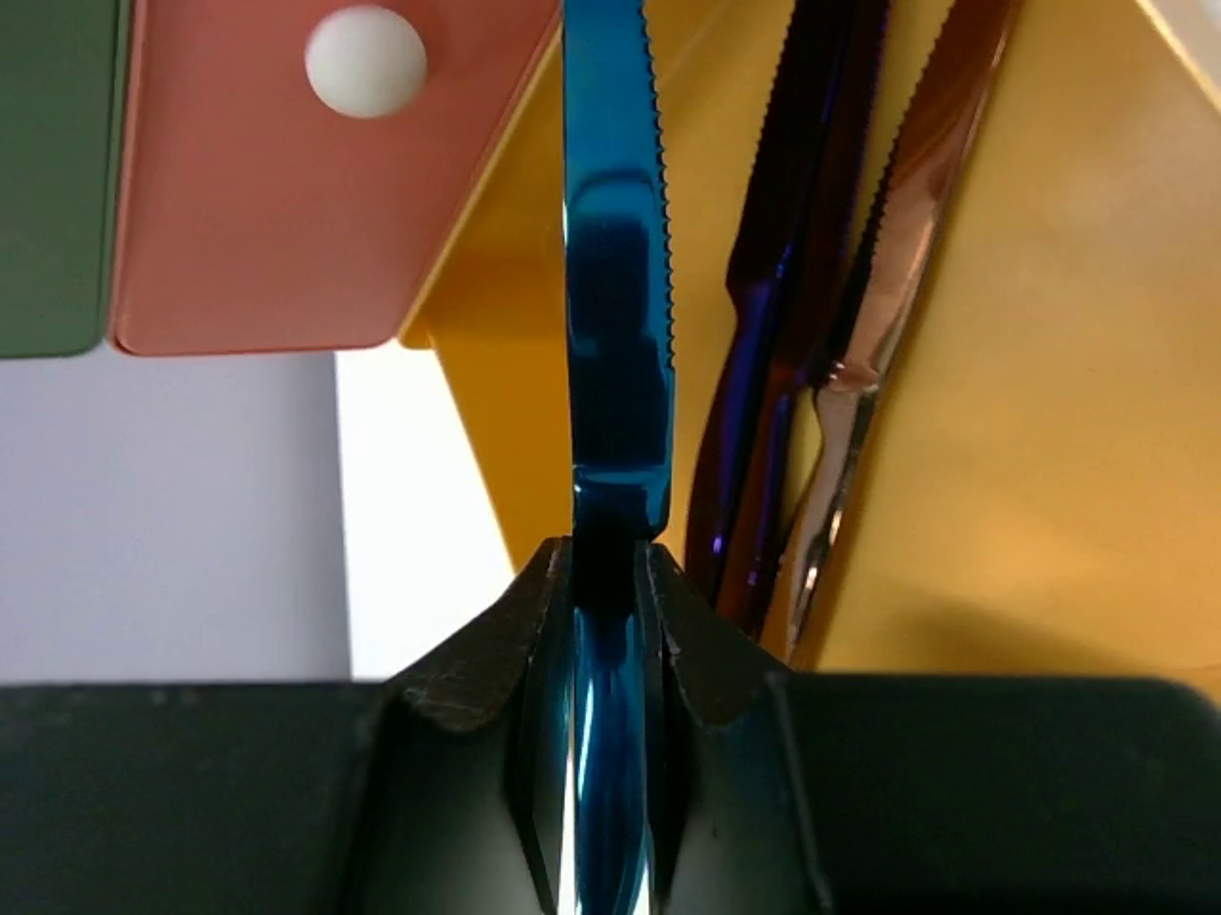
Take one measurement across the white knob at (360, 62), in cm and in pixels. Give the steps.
Actual size ≈ 2.2 cm
Edges: (304, 62), (426, 62)
Size in pixels = 426 - 304 = 122 px
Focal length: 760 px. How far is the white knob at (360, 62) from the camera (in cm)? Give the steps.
Distance from the camera = focal length * actual size / size in pixels = 760 * 2.2 / 122 = 13.7 cm
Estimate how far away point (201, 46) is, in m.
0.123
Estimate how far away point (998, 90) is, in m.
0.159
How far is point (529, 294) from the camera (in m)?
0.261
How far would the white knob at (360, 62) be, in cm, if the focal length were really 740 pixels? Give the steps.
Distance from the camera = focal length * actual size / size in pixels = 740 * 2.2 / 122 = 13.3 cm
